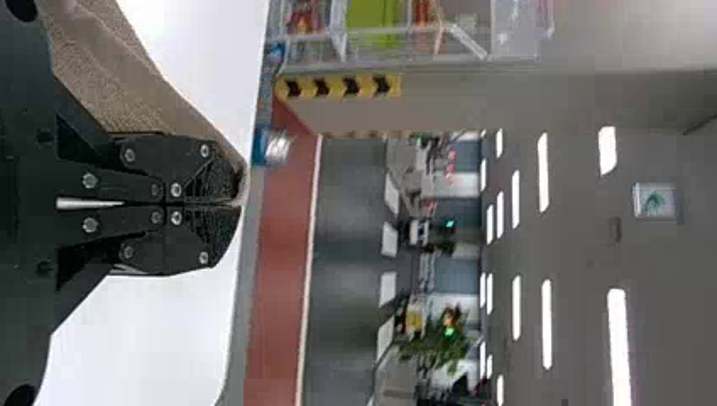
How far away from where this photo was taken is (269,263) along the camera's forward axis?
2.514 m

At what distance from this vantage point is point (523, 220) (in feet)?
25.015

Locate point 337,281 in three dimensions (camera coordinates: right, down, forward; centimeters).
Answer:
(-28.0, 83.8, 384.3)

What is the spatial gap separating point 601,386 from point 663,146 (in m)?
2.560

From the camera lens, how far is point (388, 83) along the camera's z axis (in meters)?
2.187

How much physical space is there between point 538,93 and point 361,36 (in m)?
1.192

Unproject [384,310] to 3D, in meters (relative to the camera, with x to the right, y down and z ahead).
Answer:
(0.378, 2.003, 6.751)

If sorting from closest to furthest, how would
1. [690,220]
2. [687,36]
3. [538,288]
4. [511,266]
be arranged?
[687,36] < [690,220] < [538,288] < [511,266]

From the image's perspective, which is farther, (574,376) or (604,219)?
(574,376)

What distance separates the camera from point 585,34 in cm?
197.1

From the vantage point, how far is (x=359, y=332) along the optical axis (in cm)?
481.4

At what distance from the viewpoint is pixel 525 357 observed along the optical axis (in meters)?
7.040

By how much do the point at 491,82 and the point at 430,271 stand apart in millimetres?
11862

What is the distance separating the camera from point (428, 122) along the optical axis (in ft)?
8.741

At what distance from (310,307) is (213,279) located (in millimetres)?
2786

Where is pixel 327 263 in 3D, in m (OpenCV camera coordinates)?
(-0.352, 0.587, 3.511)

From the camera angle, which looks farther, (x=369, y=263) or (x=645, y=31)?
(x=369, y=263)

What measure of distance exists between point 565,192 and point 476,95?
140.80 inches

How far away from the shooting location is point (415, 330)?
323.57 inches

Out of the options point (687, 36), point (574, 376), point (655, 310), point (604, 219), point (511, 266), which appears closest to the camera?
point (687, 36)

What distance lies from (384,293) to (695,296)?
15.817 ft

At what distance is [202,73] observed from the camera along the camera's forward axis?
40.0 centimetres

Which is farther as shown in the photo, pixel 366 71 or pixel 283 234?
pixel 283 234
